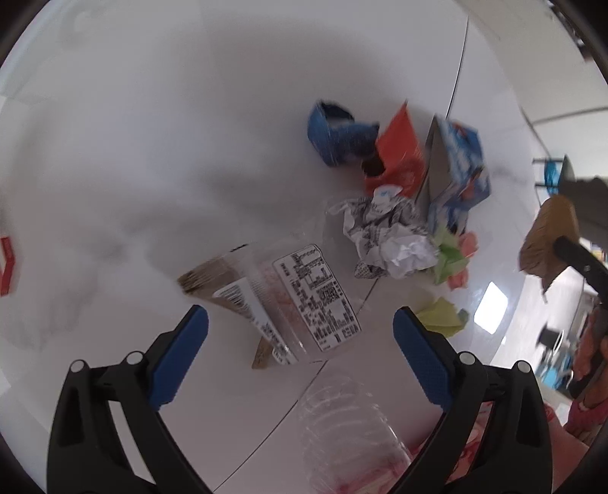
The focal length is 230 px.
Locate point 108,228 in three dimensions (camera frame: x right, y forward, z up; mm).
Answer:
(-128, 118, 13)

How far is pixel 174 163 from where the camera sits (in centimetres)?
12.0

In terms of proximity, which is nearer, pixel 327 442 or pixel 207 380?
pixel 207 380

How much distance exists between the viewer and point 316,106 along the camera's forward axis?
4.53 inches

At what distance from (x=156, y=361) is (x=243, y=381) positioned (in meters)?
0.099

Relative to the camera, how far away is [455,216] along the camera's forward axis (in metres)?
0.146

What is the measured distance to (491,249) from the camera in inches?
6.31

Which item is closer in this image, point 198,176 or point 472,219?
point 198,176

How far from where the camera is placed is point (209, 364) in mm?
138

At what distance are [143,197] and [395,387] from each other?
237 mm

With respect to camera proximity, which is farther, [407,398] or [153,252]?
[407,398]

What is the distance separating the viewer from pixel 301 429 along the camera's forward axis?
0.156 m

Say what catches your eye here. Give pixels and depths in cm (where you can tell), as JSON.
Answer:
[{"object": "blue-and-white box", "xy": [456, 167], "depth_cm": 12.3}, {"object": "clear labelled wrapper", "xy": [288, 304]}]

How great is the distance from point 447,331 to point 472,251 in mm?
69

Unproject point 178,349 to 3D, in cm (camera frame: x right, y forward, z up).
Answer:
(-4.5, 7.4, -3.8)

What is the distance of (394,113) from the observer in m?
0.134

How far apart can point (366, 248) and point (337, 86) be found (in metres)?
0.109

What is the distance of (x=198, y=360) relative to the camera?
0.136 metres
